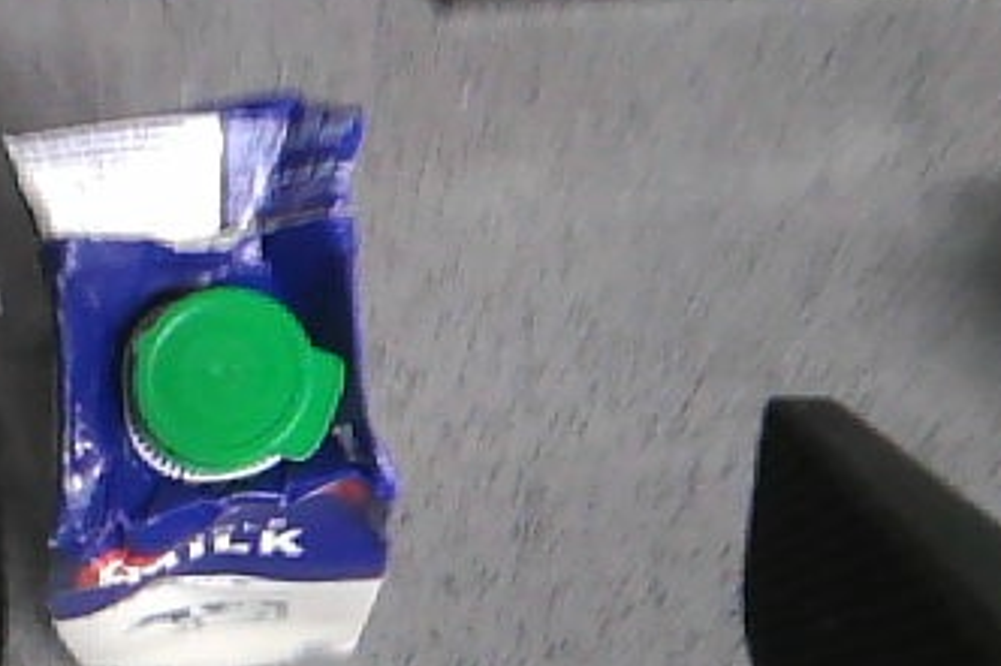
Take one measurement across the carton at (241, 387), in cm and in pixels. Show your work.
Real size ≈ 5.2 cm
Edge pixels: (59, 402), (363, 377)
Size in the image = √((363 - 59)² + (402 - 377)²) = 305 px
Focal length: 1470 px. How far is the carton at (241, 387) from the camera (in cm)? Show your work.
Distance from the camera = focal length · real size / size in the image = 1470 · 5.2 / 305 = 25.1 cm
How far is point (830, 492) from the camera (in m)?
0.100
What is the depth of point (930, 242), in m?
0.503
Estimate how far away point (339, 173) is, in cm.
26.8
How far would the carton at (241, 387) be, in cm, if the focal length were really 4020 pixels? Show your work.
Distance from the camera = focal length · real size / size in the image = 4020 · 5.2 / 305 = 68.5 cm
